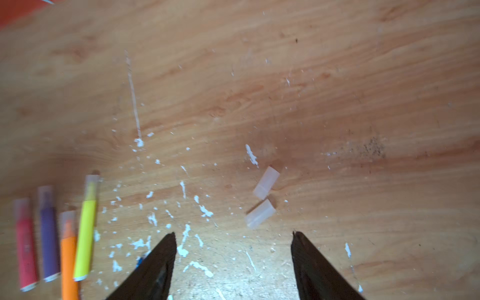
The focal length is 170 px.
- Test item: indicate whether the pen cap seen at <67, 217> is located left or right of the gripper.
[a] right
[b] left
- [b]
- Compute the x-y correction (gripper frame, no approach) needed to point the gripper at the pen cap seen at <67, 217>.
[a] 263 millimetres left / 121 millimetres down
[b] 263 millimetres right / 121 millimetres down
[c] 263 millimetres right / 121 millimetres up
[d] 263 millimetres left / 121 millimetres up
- [a]
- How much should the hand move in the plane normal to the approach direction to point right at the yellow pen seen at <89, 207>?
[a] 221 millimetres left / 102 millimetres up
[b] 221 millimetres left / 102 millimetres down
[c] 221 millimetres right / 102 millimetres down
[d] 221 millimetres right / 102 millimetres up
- [b]
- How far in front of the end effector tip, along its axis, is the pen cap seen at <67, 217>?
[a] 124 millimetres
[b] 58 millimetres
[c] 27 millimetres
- [a]
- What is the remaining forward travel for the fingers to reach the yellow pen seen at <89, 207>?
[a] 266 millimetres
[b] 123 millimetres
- [b]
